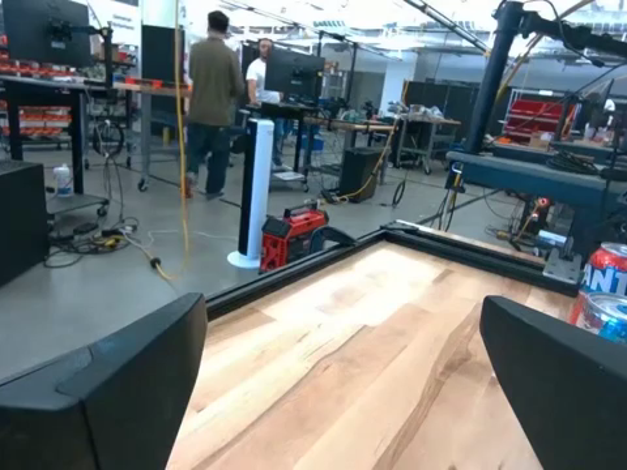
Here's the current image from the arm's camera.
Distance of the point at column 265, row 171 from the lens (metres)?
I'd say 2.601 m.
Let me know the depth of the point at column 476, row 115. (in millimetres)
Roughly 1203 mm.
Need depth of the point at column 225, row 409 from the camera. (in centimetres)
I'd say 34.7 cm.
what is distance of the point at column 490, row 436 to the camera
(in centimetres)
It's roughly 35.6 cm from the lens.
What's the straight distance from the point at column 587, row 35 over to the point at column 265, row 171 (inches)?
71.2 in or so.
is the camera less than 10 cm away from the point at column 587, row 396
Yes.
